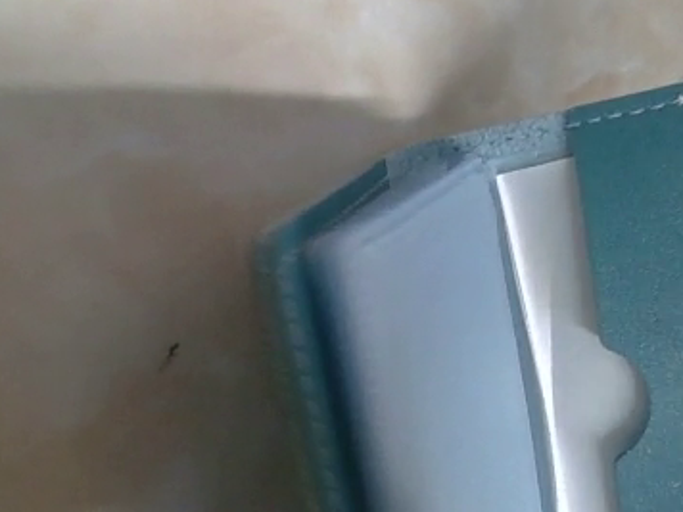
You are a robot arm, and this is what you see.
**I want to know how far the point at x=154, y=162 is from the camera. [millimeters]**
In camera coordinates, the point at x=154, y=162 has a depth of 111 millimeters.

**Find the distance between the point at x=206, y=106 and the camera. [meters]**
Looking through the camera, the point at x=206, y=106 is about 0.117 meters away.

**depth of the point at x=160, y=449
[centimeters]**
The estimated depth of the point at x=160, y=449 from the camera is 11.2 centimeters.

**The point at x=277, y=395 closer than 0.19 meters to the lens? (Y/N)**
Y

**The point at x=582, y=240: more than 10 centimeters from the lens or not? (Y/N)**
Y

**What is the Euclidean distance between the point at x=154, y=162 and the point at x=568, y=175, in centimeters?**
Taking depth into account, the point at x=154, y=162 and the point at x=568, y=175 are 6.9 centimeters apart.

